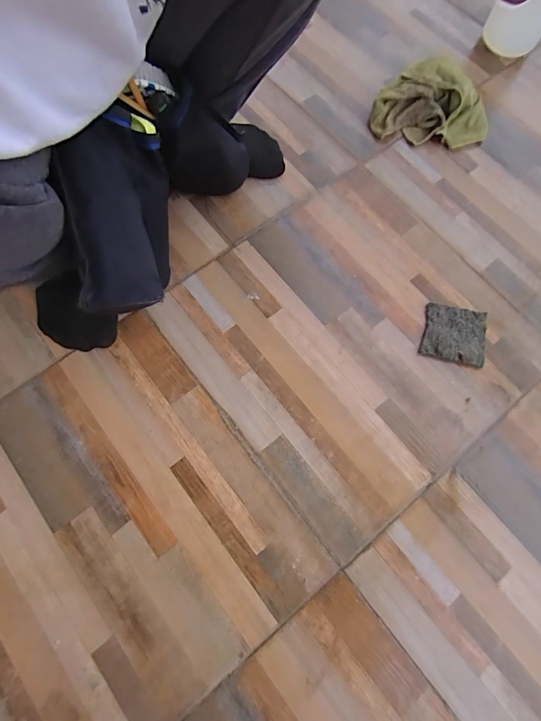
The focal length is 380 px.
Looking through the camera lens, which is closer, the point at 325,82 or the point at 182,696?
the point at 182,696

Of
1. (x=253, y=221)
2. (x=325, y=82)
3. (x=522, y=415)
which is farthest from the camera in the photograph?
(x=325, y=82)

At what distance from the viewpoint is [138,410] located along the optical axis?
0.46 metres

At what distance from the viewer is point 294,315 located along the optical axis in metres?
0.50

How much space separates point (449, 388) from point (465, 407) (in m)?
0.03

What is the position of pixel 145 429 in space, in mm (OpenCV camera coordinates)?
(-150, 82, 449)

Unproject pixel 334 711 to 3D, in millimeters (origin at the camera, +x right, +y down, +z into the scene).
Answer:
(63, 348, 372)

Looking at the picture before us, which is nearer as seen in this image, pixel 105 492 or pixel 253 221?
pixel 105 492

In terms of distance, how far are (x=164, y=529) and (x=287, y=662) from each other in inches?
7.22

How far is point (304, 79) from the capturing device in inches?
25.01

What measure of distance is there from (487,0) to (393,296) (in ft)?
2.31

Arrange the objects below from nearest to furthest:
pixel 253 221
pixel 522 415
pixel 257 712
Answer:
pixel 257 712
pixel 522 415
pixel 253 221

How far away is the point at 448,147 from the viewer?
1.958 feet

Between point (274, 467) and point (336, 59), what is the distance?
70.1cm

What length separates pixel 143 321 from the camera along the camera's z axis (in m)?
0.49

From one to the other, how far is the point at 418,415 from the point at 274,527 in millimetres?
219

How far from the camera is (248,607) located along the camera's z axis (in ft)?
1.31

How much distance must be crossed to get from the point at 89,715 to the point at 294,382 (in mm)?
396

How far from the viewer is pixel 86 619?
39.1 cm

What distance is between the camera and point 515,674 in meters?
0.38

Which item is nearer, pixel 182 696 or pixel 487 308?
pixel 182 696

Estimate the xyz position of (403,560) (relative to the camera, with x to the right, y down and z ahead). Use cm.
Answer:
(14.6, 22.0, 41.3)

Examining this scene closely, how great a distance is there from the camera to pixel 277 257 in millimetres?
528
